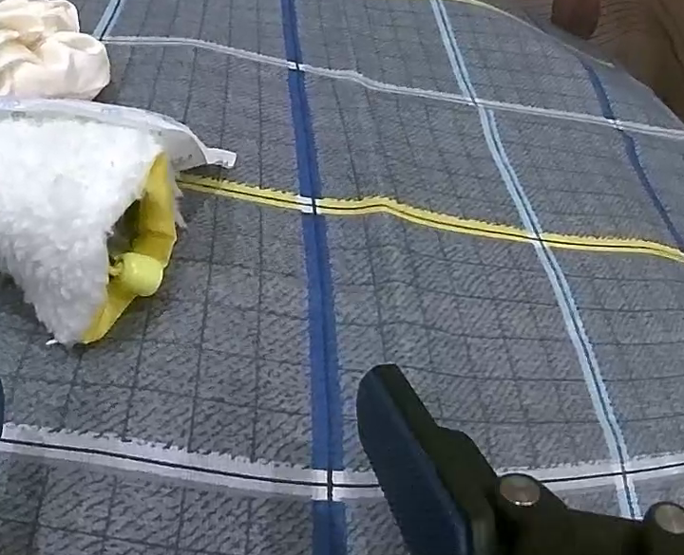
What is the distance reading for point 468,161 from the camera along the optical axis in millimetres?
269

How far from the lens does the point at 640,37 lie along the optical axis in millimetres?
480

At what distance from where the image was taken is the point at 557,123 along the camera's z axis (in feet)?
1.047

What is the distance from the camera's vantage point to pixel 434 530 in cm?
8.2

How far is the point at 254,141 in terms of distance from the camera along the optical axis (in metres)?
0.235

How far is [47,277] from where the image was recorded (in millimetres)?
128

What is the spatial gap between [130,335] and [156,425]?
0.029m

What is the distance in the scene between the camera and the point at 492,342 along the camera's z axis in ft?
0.641

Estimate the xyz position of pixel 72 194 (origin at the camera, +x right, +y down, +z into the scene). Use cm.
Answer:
(-6.2, -1.9, 12.5)

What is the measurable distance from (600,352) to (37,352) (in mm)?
193

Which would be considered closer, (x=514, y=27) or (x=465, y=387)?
(x=465, y=387)

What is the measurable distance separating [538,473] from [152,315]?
0.125 metres

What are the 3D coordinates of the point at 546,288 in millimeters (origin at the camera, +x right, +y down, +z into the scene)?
(82, 6, 223)

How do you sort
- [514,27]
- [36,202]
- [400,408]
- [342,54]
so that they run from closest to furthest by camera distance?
[400,408] → [36,202] → [342,54] → [514,27]

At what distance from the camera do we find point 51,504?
0.116 m

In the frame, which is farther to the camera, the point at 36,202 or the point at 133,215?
the point at 133,215
